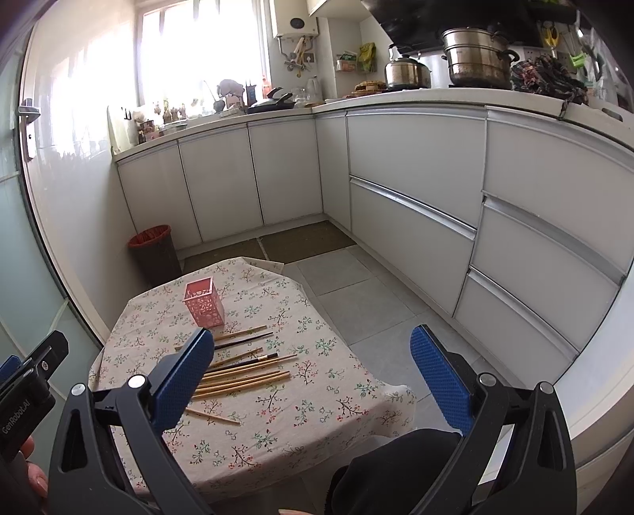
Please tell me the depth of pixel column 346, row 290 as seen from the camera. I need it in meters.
1.058 m

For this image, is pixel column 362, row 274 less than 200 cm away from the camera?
Yep

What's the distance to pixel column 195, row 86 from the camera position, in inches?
55.3 in

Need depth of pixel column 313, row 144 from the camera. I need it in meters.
1.373 m

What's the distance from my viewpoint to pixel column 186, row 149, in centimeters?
111.8 cm

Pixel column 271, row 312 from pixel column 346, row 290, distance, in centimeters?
52.5 cm

